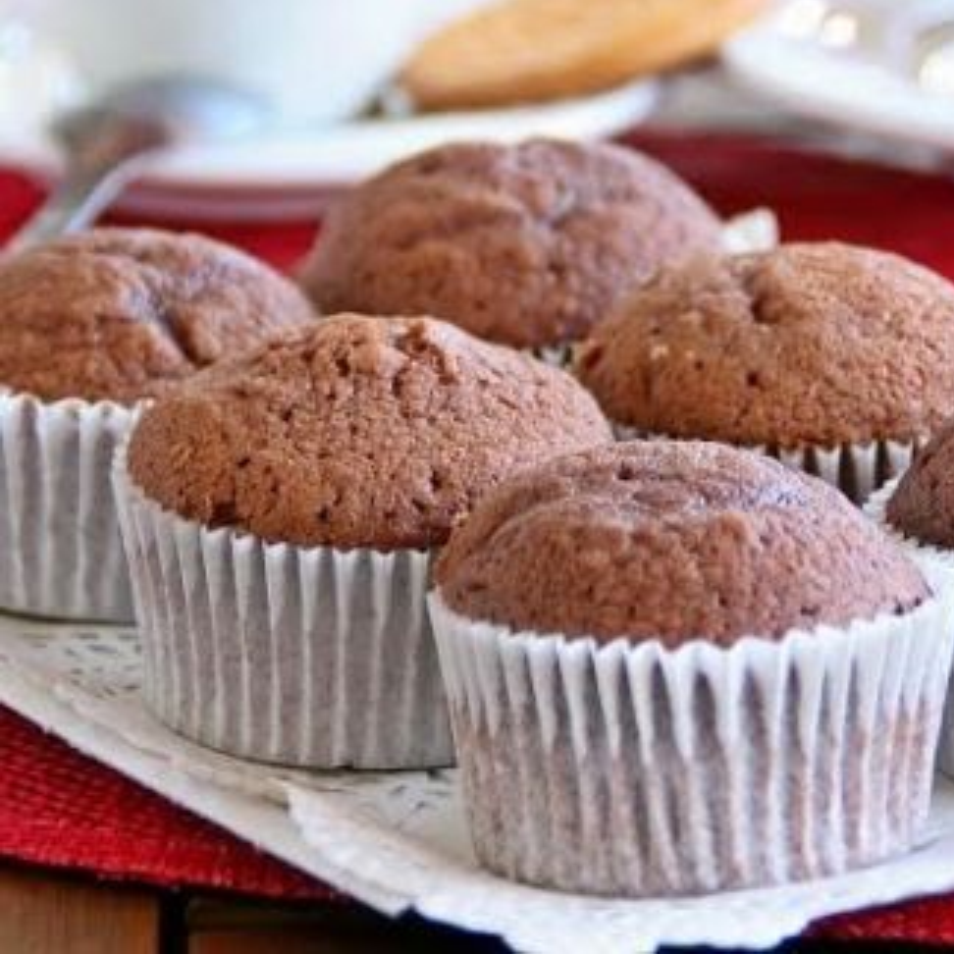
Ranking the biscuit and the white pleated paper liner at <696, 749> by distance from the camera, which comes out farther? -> biscuit
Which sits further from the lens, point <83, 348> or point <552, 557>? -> point <83, 348>
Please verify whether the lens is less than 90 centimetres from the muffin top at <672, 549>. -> yes
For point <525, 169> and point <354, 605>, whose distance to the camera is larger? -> point <525, 169>
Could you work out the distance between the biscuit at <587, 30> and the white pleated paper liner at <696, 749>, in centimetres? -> 36.1
